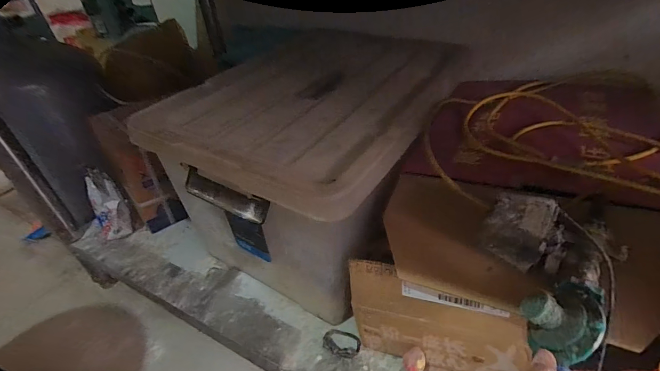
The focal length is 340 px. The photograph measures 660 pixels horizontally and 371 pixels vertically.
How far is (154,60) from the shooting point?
114.8 cm

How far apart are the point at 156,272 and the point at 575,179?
80.2cm

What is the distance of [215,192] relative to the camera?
529 mm

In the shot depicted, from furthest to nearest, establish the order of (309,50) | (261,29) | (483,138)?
(261,29), (309,50), (483,138)

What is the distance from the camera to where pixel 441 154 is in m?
0.546

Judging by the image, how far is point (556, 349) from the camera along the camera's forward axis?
30.3cm

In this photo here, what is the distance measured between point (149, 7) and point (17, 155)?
2.337 feet

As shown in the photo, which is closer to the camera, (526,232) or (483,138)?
(526,232)

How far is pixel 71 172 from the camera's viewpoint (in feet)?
2.986

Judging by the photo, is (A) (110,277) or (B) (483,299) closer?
(B) (483,299)

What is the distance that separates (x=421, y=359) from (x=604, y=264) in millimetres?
259

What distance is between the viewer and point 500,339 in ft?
1.385

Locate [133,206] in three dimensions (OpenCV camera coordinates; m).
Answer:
(-0.510, 0.055, 0.875)

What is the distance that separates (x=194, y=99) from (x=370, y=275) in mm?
389

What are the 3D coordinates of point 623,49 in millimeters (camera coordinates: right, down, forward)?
(584, -271, 672)

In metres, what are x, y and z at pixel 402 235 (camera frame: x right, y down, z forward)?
(0.099, 0.069, 0.460)

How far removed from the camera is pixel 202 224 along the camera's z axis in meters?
0.696

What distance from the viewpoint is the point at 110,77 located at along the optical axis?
0.997m

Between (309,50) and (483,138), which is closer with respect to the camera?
(483,138)

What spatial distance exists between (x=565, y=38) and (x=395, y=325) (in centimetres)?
68.1

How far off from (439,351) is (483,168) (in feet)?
0.886

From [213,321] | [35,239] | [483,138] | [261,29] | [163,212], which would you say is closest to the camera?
[483,138]

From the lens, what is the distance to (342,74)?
63.6 centimetres
